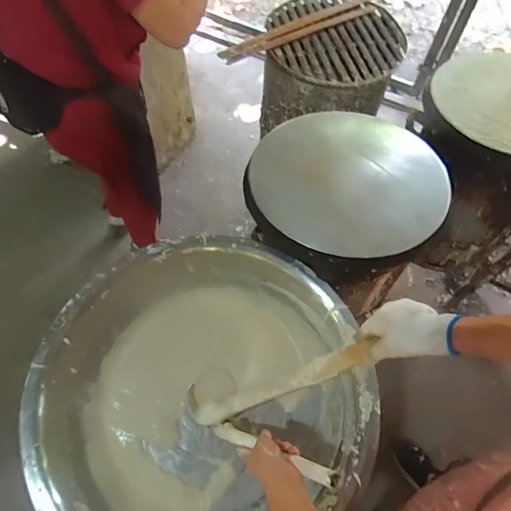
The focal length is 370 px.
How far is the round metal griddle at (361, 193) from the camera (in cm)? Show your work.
Edge pixels: (248, 184), (450, 184)
Real span ≈ 40.3 cm
Span in pixels = 450 - 248 = 202 px
Depth = focal length * real span / span in pixels = 370 * 40.3 / 202 = 73.8 cm
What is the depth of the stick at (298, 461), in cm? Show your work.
Edge pixels: (213, 426), (331, 480)
Real span ≈ 20.4 cm
Span in pixels = sqrt((331 - 213)^2 + (480 - 426)^2) = 130 px
Depth = focal length * real span / span in pixels = 370 * 20.4 / 130 = 58.1 cm
